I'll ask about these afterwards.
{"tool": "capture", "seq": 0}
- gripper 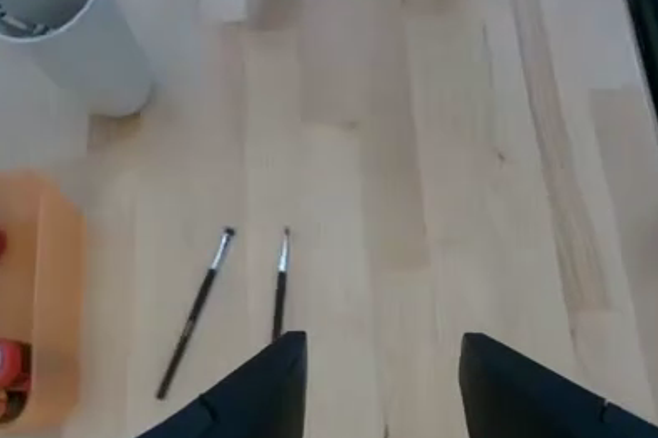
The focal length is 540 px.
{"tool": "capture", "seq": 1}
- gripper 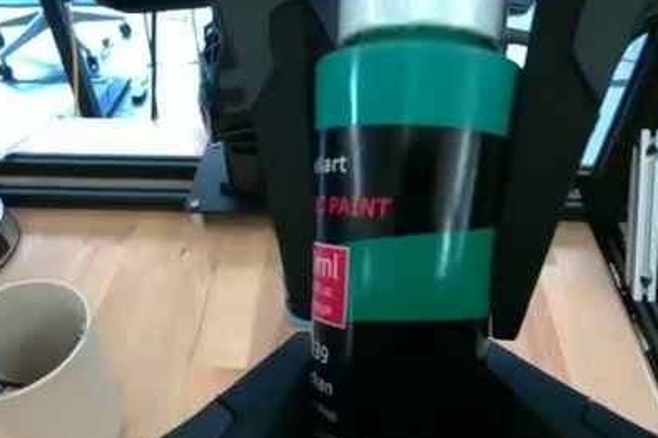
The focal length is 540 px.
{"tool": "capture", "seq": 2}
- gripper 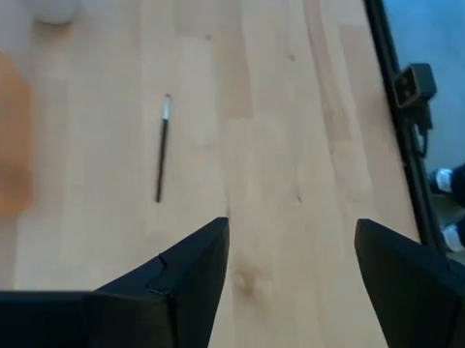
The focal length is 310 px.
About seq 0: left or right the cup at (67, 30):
left
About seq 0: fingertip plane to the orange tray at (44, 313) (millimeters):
235
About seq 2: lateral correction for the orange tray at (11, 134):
left
